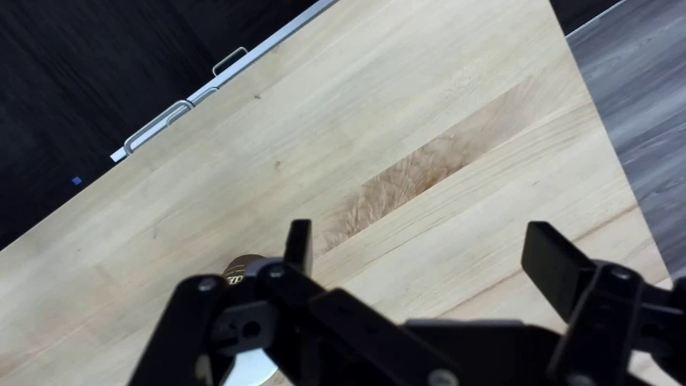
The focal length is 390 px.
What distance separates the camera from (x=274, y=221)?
40.5 centimetres

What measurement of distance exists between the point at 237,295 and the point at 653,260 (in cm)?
50.8

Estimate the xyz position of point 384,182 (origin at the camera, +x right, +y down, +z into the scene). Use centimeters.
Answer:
(3.9, -1.2, 39.7)

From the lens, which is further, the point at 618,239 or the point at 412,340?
the point at 618,239

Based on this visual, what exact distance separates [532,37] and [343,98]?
18.0 cm

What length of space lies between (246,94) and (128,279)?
0.780 feet

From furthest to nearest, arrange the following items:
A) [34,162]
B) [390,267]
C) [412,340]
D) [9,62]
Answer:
1. [34,162]
2. [9,62]
3. [390,267]
4. [412,340]

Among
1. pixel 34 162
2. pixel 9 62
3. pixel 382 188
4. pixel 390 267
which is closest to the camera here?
pixel 382 188

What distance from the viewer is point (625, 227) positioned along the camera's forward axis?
42.9cm

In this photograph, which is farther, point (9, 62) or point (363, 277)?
point (9, 62)

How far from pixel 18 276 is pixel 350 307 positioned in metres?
0.47

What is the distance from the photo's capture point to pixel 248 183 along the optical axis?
390mm

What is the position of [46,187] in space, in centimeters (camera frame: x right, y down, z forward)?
(-98.9, -2.4, 130.1)

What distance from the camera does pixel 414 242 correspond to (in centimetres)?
42.2

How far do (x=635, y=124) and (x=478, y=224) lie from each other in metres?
1.22

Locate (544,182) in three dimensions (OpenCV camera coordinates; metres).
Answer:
(0.205, -0.013, 0.406)

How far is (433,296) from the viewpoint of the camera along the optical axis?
44.7cm

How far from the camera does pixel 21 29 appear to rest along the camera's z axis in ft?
3.69

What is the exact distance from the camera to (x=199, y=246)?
411mm

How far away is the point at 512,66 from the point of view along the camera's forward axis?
36.6cm

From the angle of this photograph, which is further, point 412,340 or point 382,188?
point 382,188

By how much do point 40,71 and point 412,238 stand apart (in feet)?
4.26

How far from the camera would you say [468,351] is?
8.7 cm
